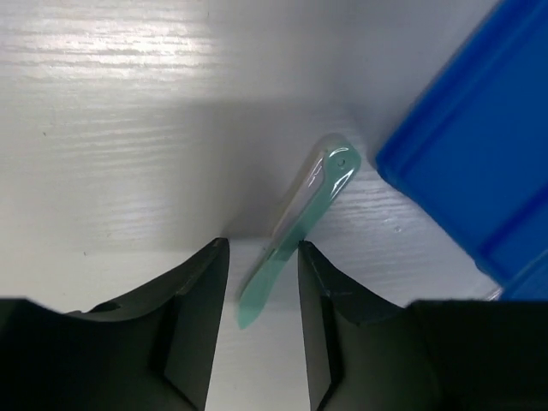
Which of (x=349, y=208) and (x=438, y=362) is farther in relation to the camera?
(x=349, y=208)

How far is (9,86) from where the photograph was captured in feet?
0.371

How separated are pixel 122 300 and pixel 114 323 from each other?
0.112 ft

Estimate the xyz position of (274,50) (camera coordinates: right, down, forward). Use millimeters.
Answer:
(0, -54, 115)

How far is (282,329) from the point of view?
178mm

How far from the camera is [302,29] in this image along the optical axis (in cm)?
11.3

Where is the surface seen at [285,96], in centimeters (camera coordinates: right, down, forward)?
(0.4, -4.1, 12.3)

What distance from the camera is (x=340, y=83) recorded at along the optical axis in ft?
0.401

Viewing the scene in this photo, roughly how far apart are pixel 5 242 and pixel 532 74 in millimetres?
215

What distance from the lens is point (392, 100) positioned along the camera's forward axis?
0.127 meters

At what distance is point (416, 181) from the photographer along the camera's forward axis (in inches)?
5.09

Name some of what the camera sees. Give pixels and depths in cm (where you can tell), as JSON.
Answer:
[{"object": "blue tray", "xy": [479, 145]}, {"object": "pale green stick", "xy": [300, 223], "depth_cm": 14.8}]

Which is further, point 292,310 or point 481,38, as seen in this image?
point 292,310

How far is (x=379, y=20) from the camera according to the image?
114 millimetres

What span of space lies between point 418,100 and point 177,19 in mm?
91

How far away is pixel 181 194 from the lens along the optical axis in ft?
0.450

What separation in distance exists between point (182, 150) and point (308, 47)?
2.32 inches

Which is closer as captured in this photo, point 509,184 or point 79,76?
point 79,76
